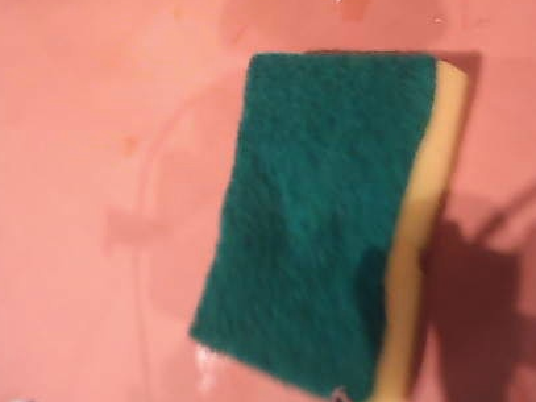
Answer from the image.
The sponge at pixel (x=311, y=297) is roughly 0.069 m across.
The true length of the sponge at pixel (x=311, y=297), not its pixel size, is 0.103 m.
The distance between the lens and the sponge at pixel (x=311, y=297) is 0.183 m.
